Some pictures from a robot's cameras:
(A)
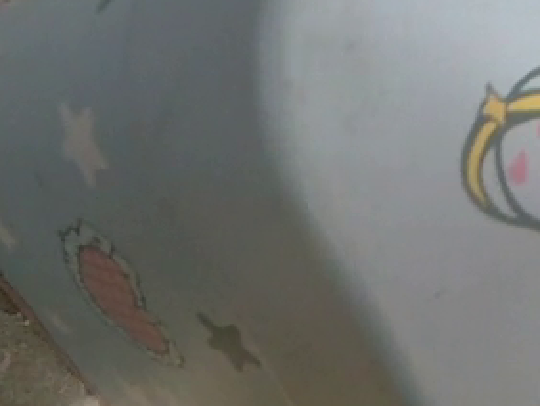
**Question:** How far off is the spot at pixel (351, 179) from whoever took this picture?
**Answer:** 0.051 m

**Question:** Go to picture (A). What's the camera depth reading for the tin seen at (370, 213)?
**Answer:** 0.052 m

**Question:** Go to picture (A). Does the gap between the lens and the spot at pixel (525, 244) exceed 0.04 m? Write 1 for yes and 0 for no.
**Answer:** 1

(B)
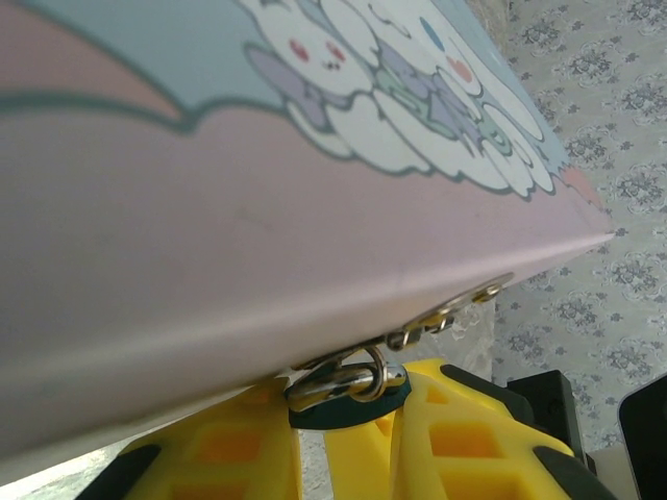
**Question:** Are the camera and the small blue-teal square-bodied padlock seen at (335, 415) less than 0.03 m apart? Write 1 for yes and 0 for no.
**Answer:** 0

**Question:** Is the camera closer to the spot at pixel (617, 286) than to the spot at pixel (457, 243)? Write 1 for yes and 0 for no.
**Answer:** 0

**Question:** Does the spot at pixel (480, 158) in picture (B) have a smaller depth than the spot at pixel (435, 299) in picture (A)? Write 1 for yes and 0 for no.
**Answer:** 0

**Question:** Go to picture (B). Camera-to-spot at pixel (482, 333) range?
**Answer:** 0.549 m

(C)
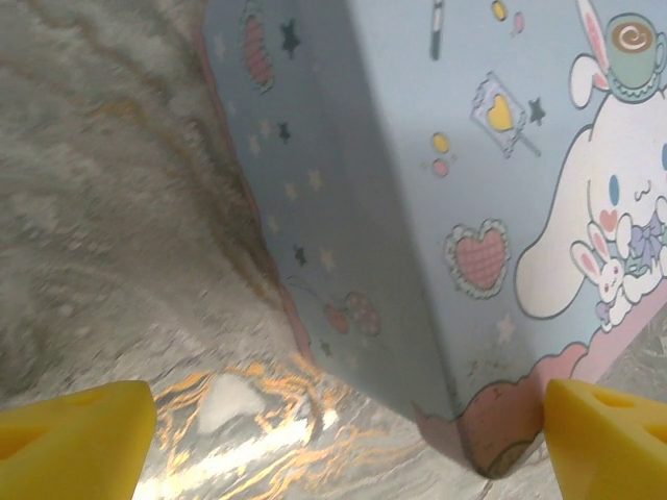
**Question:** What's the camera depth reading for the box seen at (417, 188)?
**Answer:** 0.068 m

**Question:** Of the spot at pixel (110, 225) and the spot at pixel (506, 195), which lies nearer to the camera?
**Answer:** the spot at pixel (506, 195)

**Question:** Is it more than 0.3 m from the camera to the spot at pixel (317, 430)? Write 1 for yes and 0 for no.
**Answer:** 0

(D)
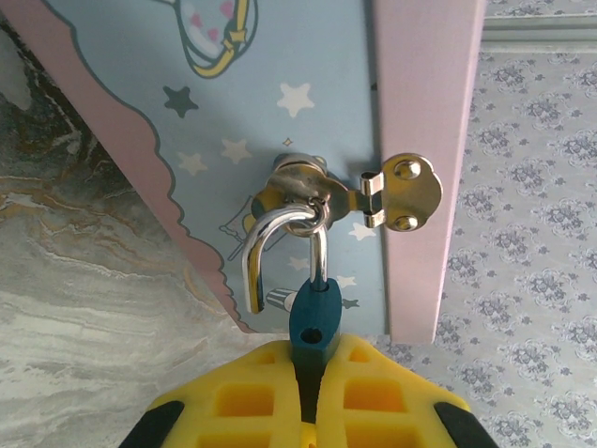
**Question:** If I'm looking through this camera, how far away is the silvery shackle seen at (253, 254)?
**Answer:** 0.083 m

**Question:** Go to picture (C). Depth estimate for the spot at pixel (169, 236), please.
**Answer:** 0.118 m

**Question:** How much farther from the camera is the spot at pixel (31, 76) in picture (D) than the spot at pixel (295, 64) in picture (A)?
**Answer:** 0.057 m

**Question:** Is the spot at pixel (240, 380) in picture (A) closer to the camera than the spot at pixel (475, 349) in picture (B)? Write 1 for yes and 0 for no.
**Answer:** 1

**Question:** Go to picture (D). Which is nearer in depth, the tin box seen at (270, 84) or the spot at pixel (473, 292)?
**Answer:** the tin box seen at (270, 84)

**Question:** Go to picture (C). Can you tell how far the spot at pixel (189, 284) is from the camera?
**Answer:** 0.122 m

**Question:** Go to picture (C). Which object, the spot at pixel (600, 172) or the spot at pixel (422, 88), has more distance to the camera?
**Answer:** the spot at pixel (600, 172)

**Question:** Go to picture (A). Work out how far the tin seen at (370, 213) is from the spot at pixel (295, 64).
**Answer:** 0.011 m

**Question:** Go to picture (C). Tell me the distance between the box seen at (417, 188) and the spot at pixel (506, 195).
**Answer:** 0.024 m

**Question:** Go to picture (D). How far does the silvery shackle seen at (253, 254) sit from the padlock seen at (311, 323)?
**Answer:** 0.020 m

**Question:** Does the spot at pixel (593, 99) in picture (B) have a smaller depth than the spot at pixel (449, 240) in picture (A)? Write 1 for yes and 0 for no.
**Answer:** 0

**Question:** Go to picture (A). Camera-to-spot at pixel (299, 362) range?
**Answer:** 0.061 m

